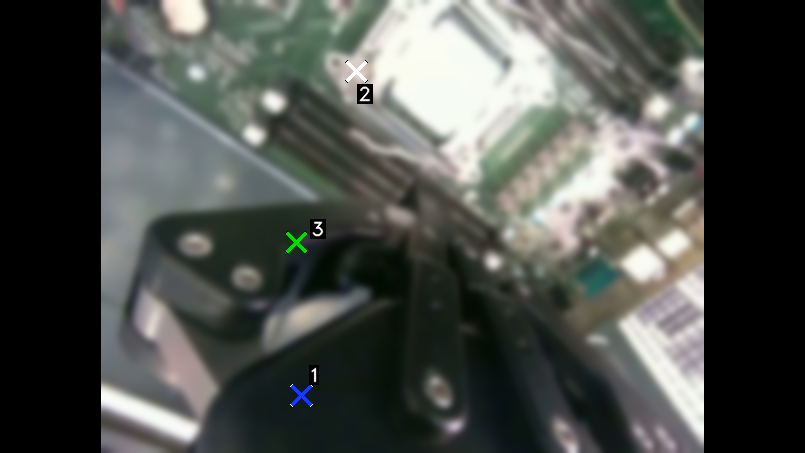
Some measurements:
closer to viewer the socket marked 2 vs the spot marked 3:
The spot marked 3
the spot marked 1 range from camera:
6 cm
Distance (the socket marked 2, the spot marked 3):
12 cm
